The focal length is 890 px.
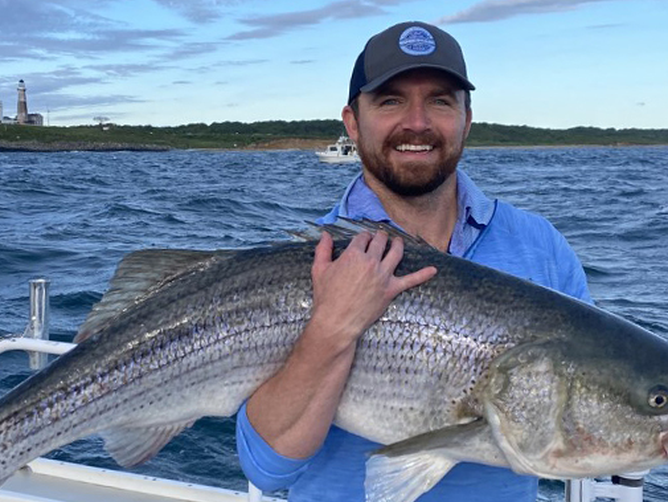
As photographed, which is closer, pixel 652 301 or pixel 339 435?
pixel 339 435

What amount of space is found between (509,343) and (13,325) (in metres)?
11.4

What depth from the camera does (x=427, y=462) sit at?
2.30 meters

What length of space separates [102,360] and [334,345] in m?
0.70

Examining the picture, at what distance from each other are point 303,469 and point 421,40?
1.33m

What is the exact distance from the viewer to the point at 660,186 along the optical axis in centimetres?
4336

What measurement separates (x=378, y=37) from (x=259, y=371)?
1.11m

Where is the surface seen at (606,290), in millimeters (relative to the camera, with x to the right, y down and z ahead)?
(4619, 676, 15425)

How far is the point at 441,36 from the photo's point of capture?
9.08ft

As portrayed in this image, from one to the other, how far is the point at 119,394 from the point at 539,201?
103 ft

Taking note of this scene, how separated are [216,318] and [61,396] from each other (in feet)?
1.61

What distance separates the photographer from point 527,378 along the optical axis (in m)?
2.36

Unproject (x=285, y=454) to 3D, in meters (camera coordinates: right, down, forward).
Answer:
(-0.13, 0.54, 2.35)

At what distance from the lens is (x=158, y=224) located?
23.3 m

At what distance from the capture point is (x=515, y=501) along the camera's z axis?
2567 millimetres

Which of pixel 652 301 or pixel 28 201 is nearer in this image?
pixel 652 301

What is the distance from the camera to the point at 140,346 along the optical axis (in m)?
2.48

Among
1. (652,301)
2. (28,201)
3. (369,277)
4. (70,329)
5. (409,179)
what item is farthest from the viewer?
(28,201)

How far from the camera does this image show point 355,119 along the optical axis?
2916mm

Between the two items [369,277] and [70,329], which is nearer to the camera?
[369,277]

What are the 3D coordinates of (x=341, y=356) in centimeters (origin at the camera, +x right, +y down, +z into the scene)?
(2, 28, 231)

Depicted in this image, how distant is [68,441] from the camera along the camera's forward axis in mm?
2495

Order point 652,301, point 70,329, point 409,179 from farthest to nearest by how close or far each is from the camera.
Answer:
point 652,301 > point 70,329 > point 409,179
